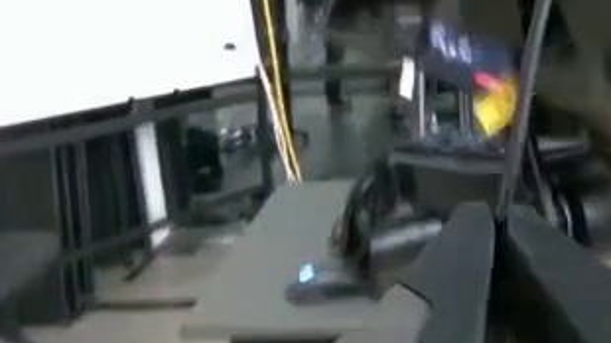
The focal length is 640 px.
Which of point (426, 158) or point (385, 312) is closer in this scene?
point (385, 312)

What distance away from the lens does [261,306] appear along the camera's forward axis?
915 millimetres

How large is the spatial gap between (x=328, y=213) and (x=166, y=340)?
156.7cm

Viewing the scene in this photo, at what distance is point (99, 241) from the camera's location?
9.574ft

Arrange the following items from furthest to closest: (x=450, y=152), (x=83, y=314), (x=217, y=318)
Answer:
(x=83, y=314), (x=217, y=318), (x=450, y=152)

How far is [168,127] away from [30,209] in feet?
2.39

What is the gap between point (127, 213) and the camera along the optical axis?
119.98 inches

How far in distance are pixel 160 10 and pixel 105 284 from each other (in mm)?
1199

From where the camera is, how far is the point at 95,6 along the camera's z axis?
2645mm

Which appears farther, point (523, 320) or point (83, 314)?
point (83, 314)

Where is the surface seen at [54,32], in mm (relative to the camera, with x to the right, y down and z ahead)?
(-918, -526, 2577)

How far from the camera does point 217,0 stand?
9.616 ft

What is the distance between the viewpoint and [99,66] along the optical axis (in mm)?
2702

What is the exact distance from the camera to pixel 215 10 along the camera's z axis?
9.628ft

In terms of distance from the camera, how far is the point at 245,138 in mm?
3591

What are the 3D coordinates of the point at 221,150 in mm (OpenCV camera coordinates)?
(-420, -115, 3522)

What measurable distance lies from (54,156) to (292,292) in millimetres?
2022
